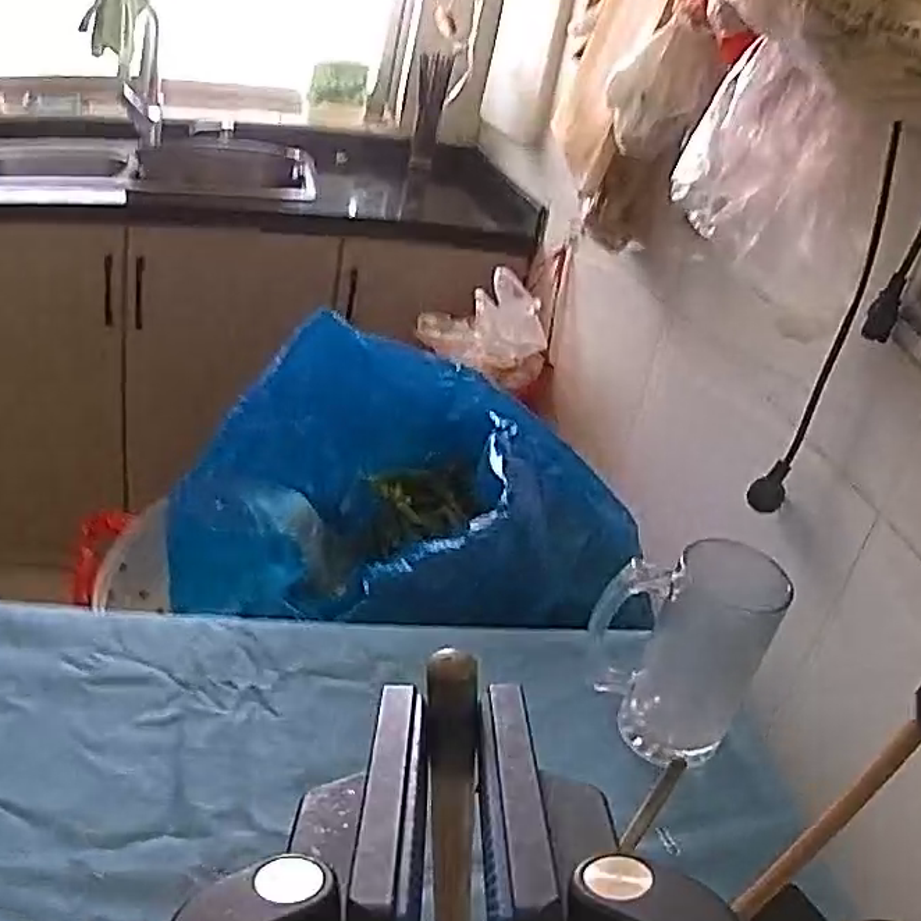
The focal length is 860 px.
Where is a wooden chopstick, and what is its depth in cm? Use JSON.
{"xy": [451, 896], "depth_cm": 11.8}
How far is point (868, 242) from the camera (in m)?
0.634
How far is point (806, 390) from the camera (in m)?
0.748
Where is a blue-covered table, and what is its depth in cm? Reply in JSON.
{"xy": [17, 757], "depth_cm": 46.9}
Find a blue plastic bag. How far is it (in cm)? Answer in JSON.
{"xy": [379, 479], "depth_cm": 91.0}
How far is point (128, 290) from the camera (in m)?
1.359
